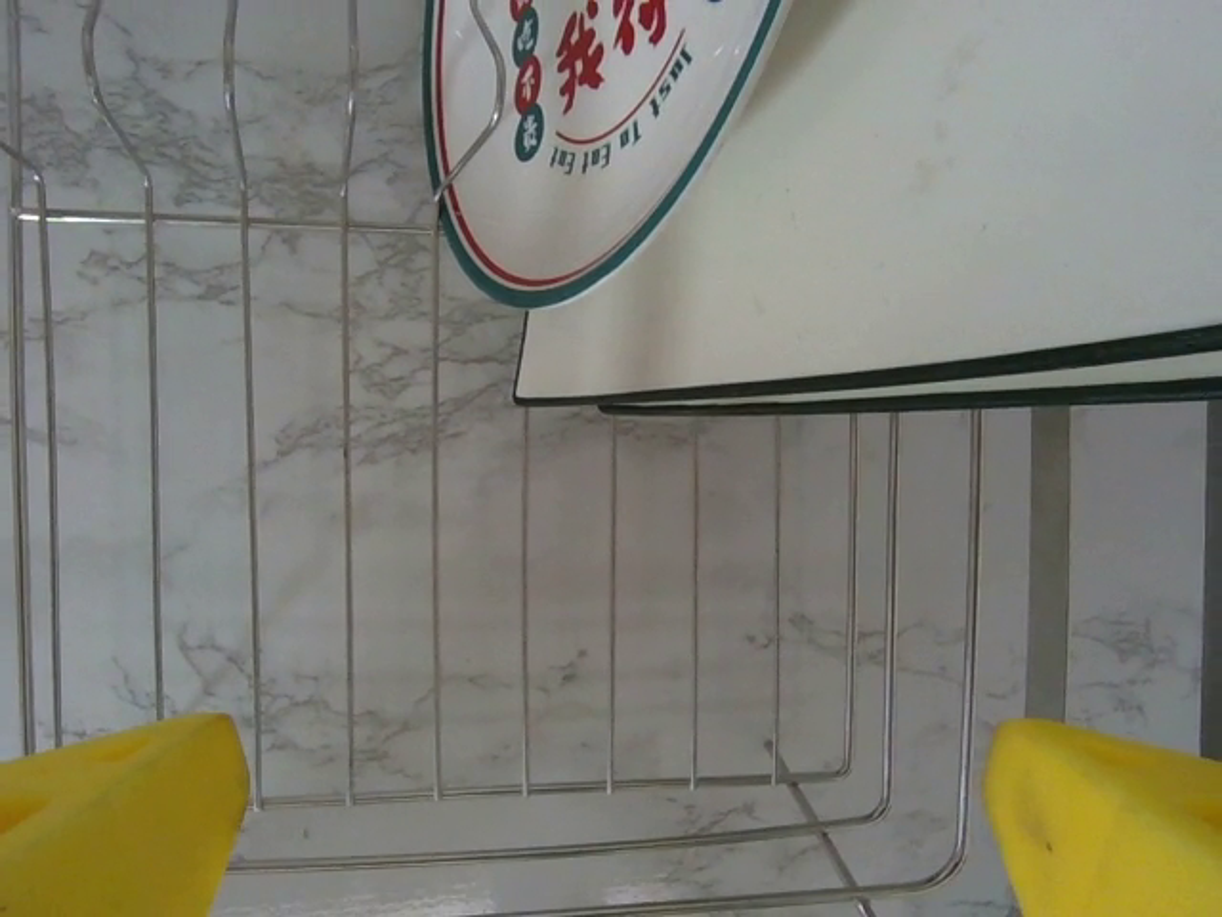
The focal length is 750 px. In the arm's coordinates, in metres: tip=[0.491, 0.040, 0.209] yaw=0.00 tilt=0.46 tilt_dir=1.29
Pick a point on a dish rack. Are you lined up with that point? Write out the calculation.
Dish rack: at (31, 218)
Where the gripper would land: (547, 566)
Gap right in the image: about -0.179 m
Gap up in the image: about 0.123 m
Image right, in the arm's axes = (cos(yaw), sin(yaw)) = (cos(0.00), sin(0.00)) = (1.000, 0.000)
Image up, in the arm's axes = (-sin(yaw), cos(yaw)) = (0.000, 1.000)
Move = gap right * image right + gap up * image up = -0.179 * (1.000, 0.000) + 0.123 * (0.000, 1.000) = (-0.179, 0.123) m
Target = tip + move = (0.491, 0.040) + (-0.179, 0.123) = (0.312, 0.163) m
Length of the move = sqrt((-0.179)^2 + 0.123^2) = 0.217 m
Lined up (within 0.02 m)? 0.217 >= 0.02, so no
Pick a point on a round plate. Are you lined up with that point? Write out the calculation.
Round plate: at (625, 90)
Where the gripper would land: (547, 566)
Gap right in the image: about 0.014 m
Gap up in the image: about 0.129 m
Image right, in the arm's axes = (cos(yaw), sin(yaw)) = (cos(0.00), sin(0.00)) = (1.000, 0.000)
Image up, in the arm's axes = (-sin(yaw), cos(yaw)) = (0.000, 1.000)
Move = gap right * image right + gap up * image up = 0.014 * (1.000, 0.000) + 0.129 * (0.000, 1.000) = (0.014, 0.129) m
Target = tip + move = (0.491, 0.040) + (0.014, 0.129) = (0.505, 0.169) m
Length of the move = sqrt(0.014^2 + 0.129^2) = 0.130 m
Lined up (within 0.02 m)? 0.130 >= 0.02, so no
